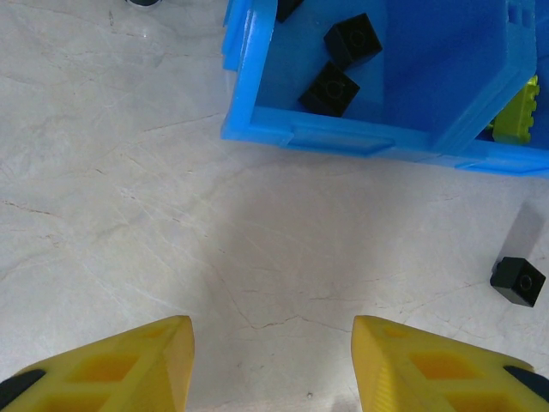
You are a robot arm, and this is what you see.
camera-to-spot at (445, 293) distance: 11.6 inches
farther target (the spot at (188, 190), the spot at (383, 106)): the spot at (383, 106)
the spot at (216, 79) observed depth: 9.8 inches
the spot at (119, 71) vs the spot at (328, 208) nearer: the spot at (119, 71)
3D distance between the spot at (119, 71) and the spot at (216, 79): 2.6 inches
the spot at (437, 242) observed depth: 11.6 inches
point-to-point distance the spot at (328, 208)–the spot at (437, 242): 4.3 inches
